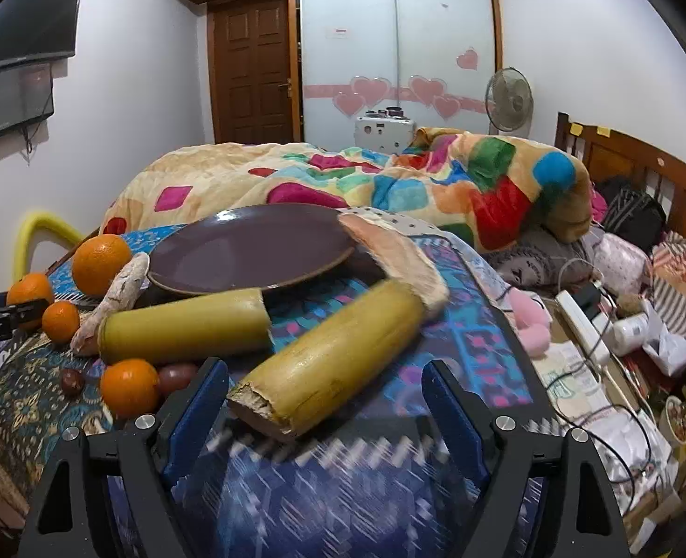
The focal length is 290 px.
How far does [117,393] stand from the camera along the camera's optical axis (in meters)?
0.093

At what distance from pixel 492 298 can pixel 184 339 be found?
0.702ft

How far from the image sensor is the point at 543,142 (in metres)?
1.290

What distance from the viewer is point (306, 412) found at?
0.101 meters

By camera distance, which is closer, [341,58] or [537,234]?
[537,234]

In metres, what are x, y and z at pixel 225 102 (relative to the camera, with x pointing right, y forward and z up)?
(-1.077, 2.203, 1.689)

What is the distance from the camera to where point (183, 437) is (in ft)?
0.205

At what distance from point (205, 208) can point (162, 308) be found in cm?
45.5

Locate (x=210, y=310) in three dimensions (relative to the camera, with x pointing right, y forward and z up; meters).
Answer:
(-0.069, 0.139, -0.016)

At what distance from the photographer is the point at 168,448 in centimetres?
5.5

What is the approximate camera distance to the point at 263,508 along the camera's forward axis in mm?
80

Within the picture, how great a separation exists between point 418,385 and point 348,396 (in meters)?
0.042

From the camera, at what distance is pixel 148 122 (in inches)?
56.91

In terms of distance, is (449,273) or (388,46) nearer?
(449,273)

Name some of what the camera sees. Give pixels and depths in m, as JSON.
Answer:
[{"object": "colourful blanket", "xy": [379, 182], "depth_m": 0.577}, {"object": "brown plate", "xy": [253, 247], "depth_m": 0.258}]

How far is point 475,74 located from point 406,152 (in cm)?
131.8

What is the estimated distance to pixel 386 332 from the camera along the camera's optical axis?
0.432 ft

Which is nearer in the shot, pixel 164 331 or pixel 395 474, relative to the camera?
pixel 395 474
